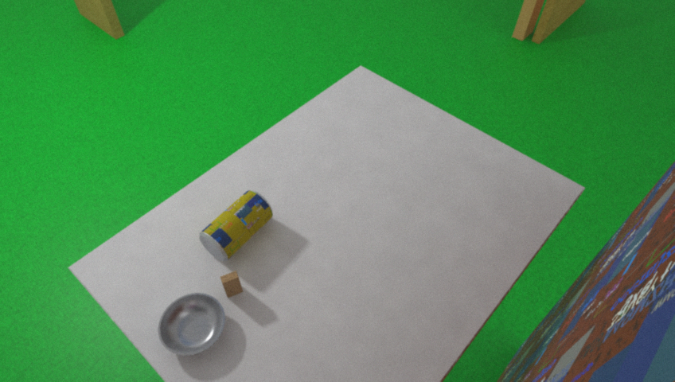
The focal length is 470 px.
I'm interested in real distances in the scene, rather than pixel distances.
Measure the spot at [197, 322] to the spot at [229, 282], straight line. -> roughly 3 inches
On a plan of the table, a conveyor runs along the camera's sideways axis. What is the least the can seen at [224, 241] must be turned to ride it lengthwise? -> roughly 53°
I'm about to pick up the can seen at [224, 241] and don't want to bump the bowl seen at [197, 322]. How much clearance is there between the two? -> roughly 3 inches
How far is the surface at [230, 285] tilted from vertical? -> roughly 1°
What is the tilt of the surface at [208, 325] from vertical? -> roughly 87°
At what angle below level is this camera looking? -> roughly 51°
